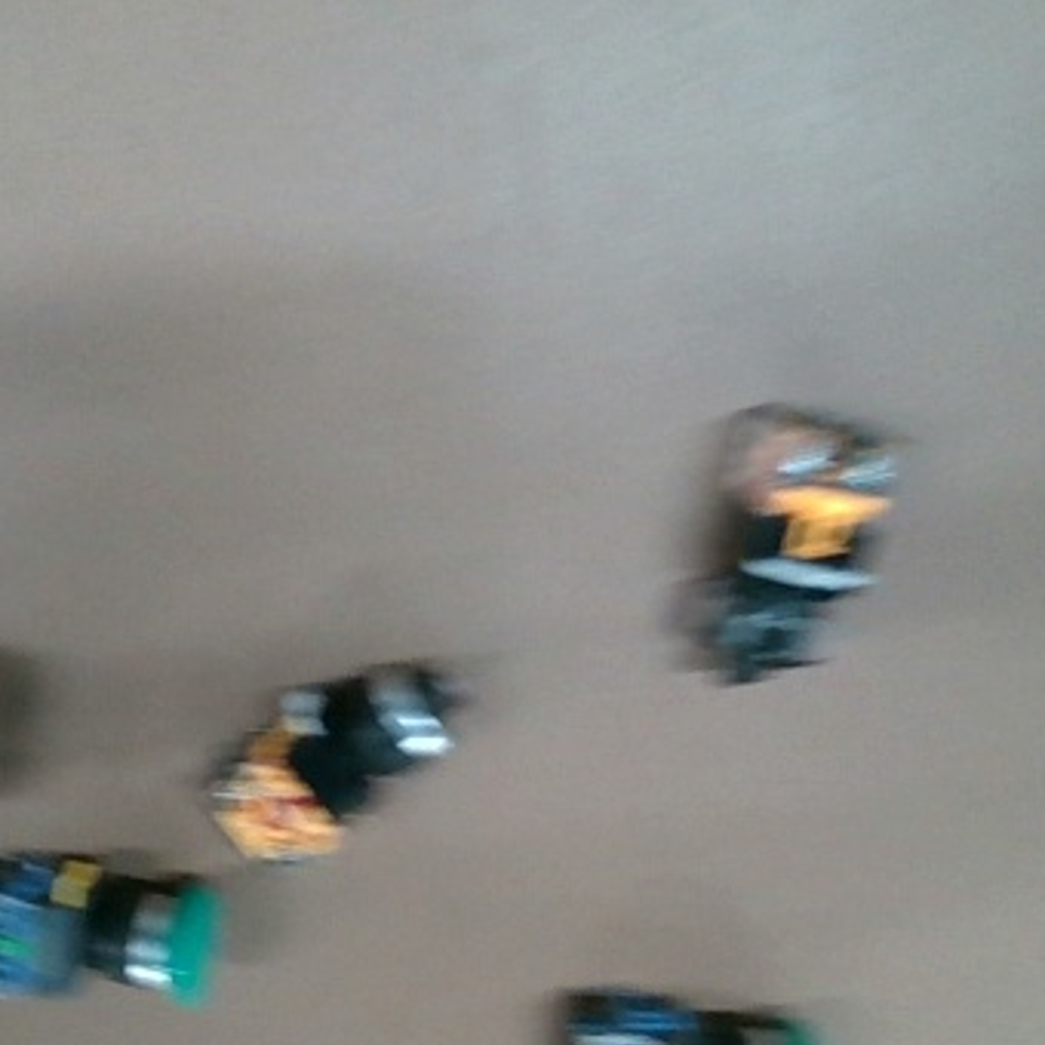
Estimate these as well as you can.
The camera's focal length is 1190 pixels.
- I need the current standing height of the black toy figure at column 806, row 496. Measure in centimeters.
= 3.7
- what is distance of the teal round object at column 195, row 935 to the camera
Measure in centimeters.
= 36.5
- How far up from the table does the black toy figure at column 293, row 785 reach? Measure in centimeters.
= 2.8
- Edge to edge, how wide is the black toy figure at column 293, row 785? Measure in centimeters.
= 4.1
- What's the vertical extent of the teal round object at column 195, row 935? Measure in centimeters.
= 3.0
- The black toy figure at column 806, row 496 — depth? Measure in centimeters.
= 30.7
